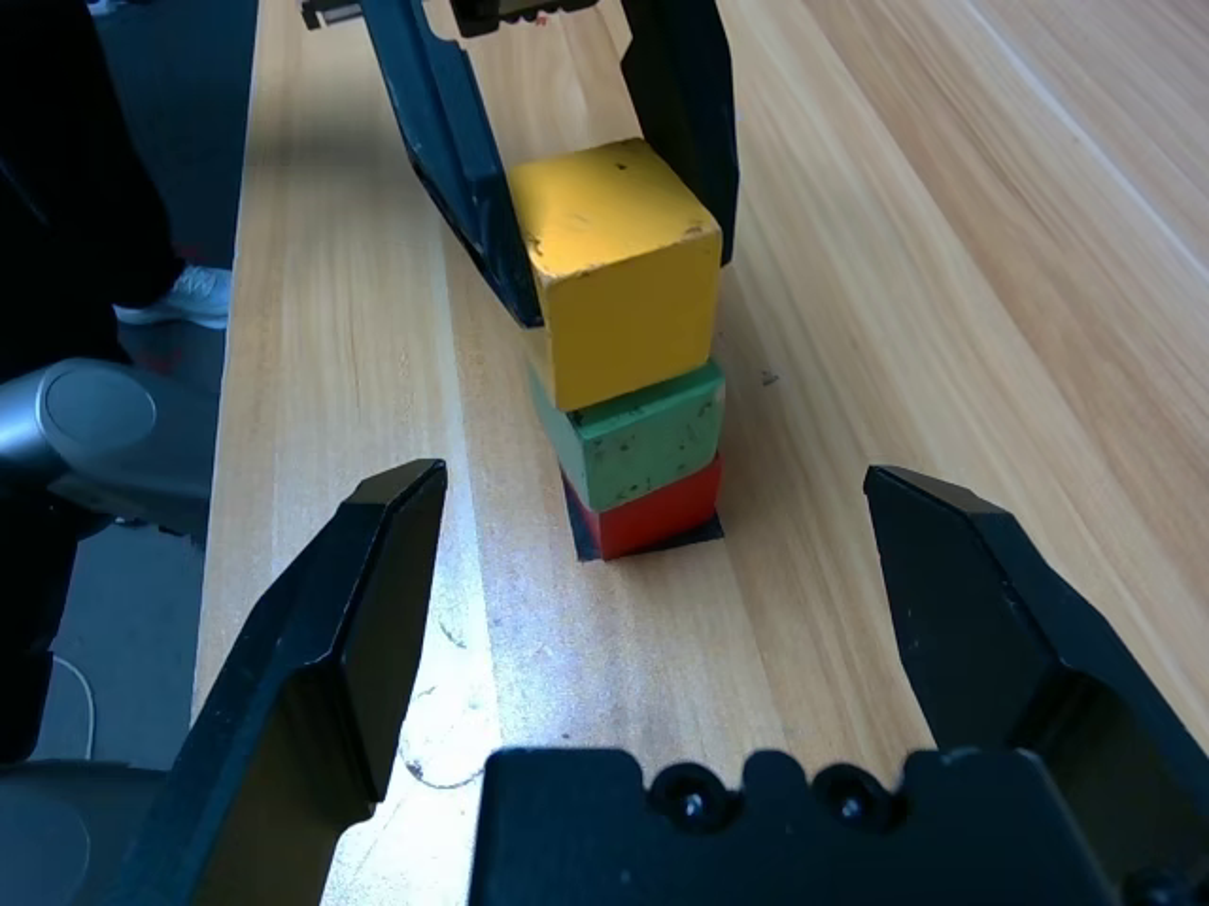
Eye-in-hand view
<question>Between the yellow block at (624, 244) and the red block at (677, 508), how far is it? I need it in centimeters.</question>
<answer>About 10.0 centimeters</answer>
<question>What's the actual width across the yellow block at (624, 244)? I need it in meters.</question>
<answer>About 0.042 meters</answer>
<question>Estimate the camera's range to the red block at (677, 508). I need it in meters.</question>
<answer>About 0.234 meters</answer>
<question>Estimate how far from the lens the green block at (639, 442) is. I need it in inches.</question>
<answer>About 7.6 inches</answer>
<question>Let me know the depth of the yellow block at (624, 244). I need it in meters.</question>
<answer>About 0.158 meters</answer>
